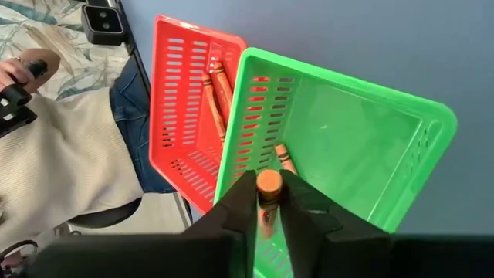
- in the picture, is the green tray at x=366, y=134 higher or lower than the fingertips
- higher
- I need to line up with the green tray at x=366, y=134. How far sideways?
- right: 7.0 centimetres
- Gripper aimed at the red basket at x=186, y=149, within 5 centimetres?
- no
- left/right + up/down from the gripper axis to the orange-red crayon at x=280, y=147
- right: 1.8 centimetres, down: 2.6 centimetres
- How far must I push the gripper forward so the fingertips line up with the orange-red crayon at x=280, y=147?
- 9.8 centimetres
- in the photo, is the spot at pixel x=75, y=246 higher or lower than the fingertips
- lower
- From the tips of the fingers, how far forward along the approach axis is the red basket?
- 17.6 centimetres
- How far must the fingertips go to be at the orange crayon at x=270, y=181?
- 1.6 centimetres
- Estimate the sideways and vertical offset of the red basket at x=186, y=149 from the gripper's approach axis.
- left: 8.1 centimetres, down: 6.0 centimetres
